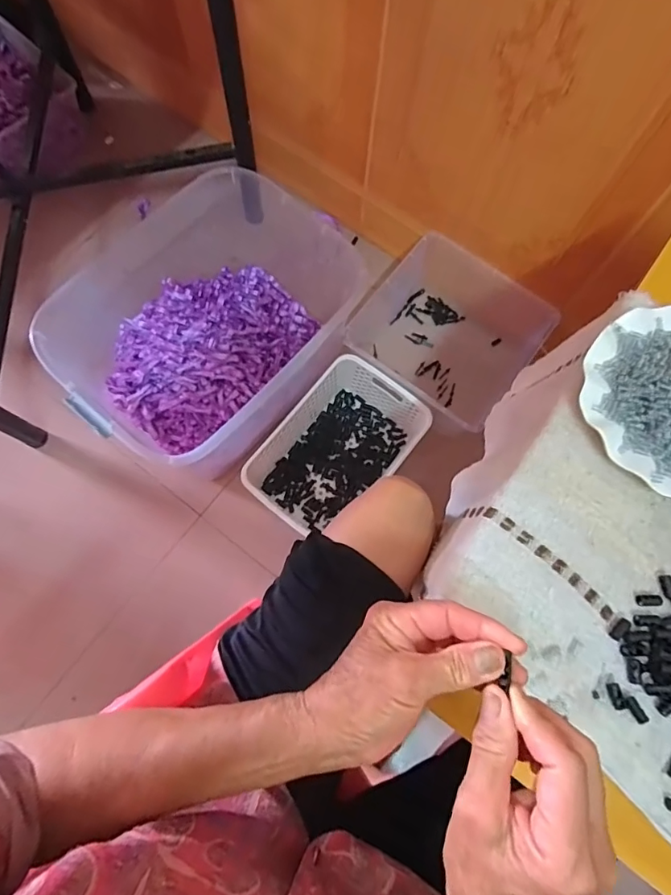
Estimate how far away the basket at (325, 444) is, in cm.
89.5
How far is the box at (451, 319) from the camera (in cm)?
95.4
